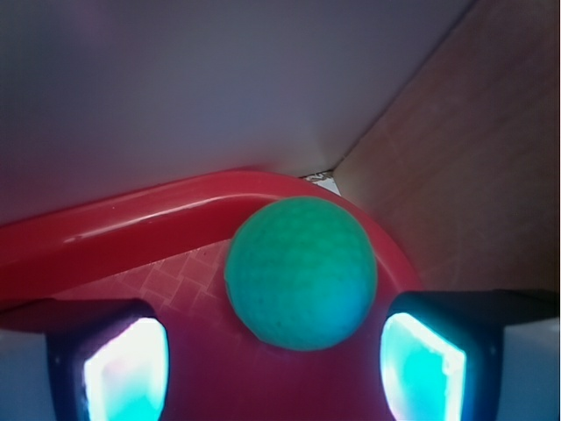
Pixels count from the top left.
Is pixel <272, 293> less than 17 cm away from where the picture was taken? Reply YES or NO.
YES.

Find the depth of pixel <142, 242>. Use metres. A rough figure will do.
Around 0.09 m.

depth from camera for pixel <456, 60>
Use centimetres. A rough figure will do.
It's roughly 6 cm from the lens.

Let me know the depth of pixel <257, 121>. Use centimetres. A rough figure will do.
8 cm, roughly.

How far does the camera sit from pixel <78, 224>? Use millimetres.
Approximately 81 mm.

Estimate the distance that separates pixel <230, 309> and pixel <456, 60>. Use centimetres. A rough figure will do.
I'd say 9 cm.

